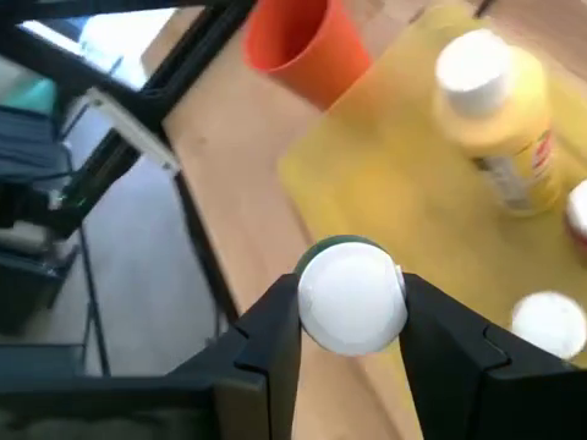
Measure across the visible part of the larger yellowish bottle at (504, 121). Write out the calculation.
True size ~ 4.8 cm
Endpoints: (443, 131), (550, 115)
Size in pixels = sqrt((550 - 443)**2 + (131 - 115)**2) = 108 px
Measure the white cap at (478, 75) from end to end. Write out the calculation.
True size ~ 3.4 cm
Endpoints: (459, 37), (495, 109)
Size in pixels = sqrt((495 - 459)**2 + (109 - 37)**2) = 80 px
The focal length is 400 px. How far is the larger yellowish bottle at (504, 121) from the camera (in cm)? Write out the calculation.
Depth = focal length * true size / size in pixels = 400 * 4.8 / 108 = 17.8 cm
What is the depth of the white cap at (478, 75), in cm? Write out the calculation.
Depth = focal length * true size / size in pixels = 400 * 3.4 / 80 = 17.0 cm
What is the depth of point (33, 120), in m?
2.964
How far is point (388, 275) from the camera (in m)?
0.095
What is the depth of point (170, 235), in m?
1.864
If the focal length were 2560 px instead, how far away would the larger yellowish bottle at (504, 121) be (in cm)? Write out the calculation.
Depth = focal length * true size / size in pixels = 2560 * 4.8 / 108 = 113.8 cm
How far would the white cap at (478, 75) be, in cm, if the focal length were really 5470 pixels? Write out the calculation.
Depth = focal length * true size / size in pixels = 5470 * 3.4 / 80 = 232.5 cm
